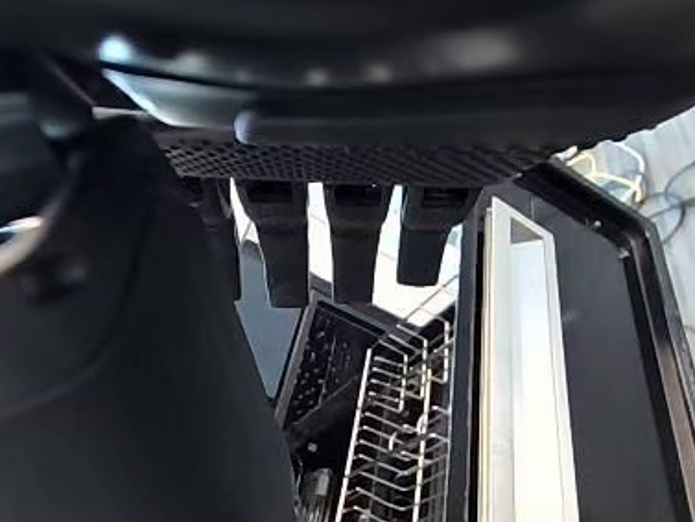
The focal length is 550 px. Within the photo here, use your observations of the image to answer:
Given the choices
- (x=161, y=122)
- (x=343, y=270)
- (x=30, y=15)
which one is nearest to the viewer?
(x=30, y=15)

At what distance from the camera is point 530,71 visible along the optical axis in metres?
0.058

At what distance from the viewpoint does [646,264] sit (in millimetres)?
464

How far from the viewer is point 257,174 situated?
0.309 feet

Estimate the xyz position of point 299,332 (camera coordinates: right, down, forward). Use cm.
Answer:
(-6.2, 9.0, 70.1)

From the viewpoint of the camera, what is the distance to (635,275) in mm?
464

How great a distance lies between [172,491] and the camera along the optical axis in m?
0.061

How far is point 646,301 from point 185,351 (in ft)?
1.530

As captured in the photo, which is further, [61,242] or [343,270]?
[343,270]

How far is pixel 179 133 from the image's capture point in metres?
0.078

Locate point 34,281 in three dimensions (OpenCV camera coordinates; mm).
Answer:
(-27, 2, 47)

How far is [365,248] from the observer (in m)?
0.152

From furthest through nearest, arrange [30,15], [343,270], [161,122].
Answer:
[343,270] > [161,122] > [30,15]

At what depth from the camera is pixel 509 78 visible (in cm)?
5.9

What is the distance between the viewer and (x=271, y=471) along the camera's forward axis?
0.079 meters

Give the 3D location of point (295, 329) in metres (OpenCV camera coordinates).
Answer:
(-0.066, 0.085, 0.702)

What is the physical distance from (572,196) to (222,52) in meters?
0.473

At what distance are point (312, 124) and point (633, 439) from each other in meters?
0.409

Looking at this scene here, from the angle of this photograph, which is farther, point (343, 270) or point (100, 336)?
point (343, 270)

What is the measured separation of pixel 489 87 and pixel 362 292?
11.7 centimetres

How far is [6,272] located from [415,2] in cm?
4.2

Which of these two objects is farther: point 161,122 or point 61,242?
point 161,122
